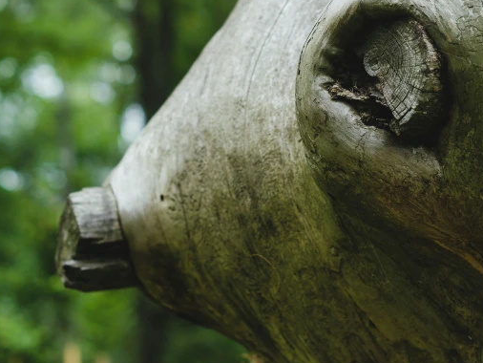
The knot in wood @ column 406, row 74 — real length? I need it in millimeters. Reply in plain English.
The object referred to as the knot in wood @ column 406, row 74 is roughly 46 mm long.
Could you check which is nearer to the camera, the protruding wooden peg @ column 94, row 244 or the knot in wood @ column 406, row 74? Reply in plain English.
Looking at the protruding wooden peg @ column 94, row 244 and the knot in wood @ column 406, row 74, what sits nearer the lens is the knot in wood.
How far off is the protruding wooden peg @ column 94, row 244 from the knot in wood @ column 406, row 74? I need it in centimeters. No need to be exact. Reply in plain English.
A string stretched from the knot in wood @ column 406, row 74 to the protruding wooden peg @ column 94, row 244 would measure 21 cm.
